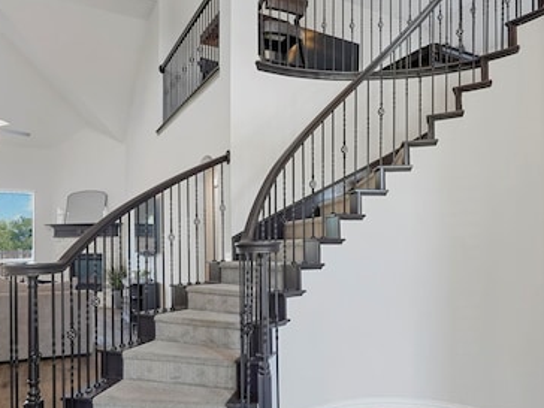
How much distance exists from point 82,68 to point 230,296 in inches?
252

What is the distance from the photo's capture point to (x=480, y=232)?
3.37m

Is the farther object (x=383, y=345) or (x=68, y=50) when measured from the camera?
(x=68, y=50)

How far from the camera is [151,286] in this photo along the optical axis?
3818 millimetres

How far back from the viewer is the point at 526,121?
3.20 metres

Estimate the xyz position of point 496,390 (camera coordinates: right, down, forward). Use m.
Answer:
(1.51, 1.26, 3.20)

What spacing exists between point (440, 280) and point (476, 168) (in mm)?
820

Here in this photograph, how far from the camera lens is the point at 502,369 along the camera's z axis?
318cm

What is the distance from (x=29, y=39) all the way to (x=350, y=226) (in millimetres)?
6783

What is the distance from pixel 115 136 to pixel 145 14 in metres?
2.62

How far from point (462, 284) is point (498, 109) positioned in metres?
1.21

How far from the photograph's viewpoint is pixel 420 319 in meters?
3.51

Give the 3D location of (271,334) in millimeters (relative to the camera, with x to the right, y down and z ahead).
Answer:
(-5, 752, 2755)

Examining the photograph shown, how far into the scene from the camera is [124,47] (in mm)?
8032

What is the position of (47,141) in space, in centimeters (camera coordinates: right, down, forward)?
(-466, -127, 1017)

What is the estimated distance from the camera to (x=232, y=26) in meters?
4.37

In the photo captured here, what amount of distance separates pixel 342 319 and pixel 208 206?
108 inches

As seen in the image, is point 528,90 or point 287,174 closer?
point 528,90

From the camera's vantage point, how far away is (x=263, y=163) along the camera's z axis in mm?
4392

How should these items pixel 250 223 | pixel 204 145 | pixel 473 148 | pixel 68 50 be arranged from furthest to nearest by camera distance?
pixel 68 50 → pixel 204 145 → pixel 473 148 → pixel 250 223

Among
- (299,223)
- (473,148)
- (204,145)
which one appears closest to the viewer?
(473,148)

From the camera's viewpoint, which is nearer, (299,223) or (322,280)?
(322,280)

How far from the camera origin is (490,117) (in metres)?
3.40
